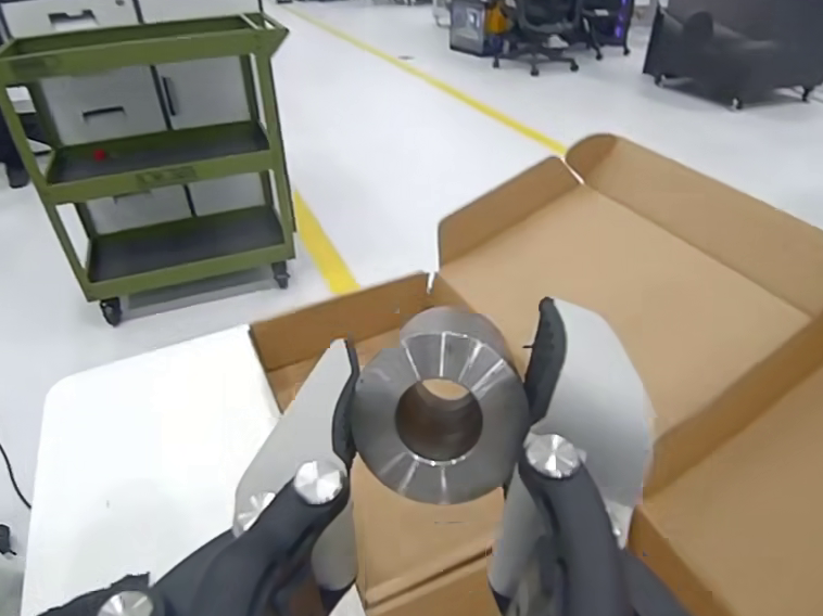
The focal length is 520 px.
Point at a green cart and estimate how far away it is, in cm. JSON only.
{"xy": [176, 252], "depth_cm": 165.9}
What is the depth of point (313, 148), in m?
2.593
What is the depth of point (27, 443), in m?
1.255
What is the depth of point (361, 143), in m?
2.622
